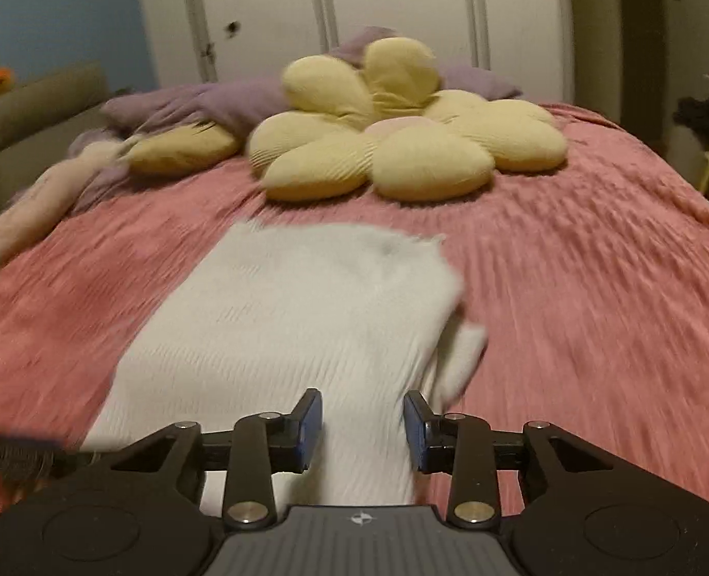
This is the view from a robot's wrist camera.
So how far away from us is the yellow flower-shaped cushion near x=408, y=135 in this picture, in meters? Relative to the camera, the yellow flower-shaped cushion near x=408, y=135 sits at a depth of 0.480 m.
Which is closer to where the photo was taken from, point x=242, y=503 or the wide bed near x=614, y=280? Out of point x=242, y=503 and the wide bed near x=614, y=280, closest to the camera is point x=242, y=503.
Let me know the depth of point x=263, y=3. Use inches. The z-distance from the camera to point x=263, y=3 is 67.8 in.
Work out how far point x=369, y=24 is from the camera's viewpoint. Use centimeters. Along the camera's viewing axis, point x=369, y=24 is 171.9 cm out.
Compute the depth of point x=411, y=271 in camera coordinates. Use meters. From where the picture was taken, point x=411, y=271 is about 0.269 m away.
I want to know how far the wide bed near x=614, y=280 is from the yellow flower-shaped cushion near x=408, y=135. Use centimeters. Straight-line distance, the wide bed near x=614, y=280 to the yellow flower-shaped cushion near x=408, y=135: 32.4 cm.
